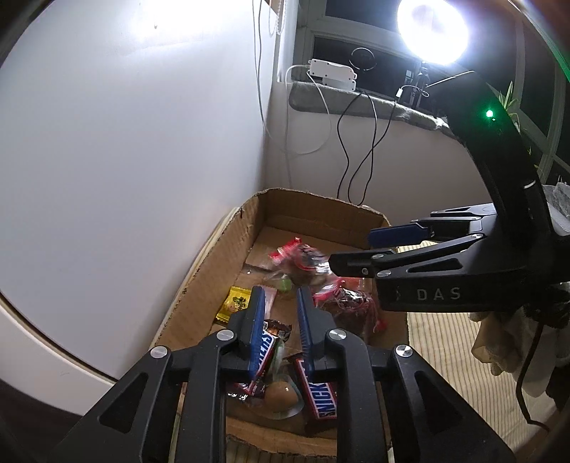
So how far away from us is the surface at (385, 120) in this picture? Roughly is fine.

47 centimeters

Please tell me the depth of the surface at (386, 322) as seen from the camera. Roughly is fine.

17 centimeters

Which object lies further away from the lens, the surface at (234, 160) or the surface at (170, 121)?

the surface at (234, 160)

Estimate how far from the lens the surface at (149, 228) is. Roughly is fine.

17 centimeters

What's the range from the camera to the surface at (369, 77)? Roughly is fine.

136 centimeters

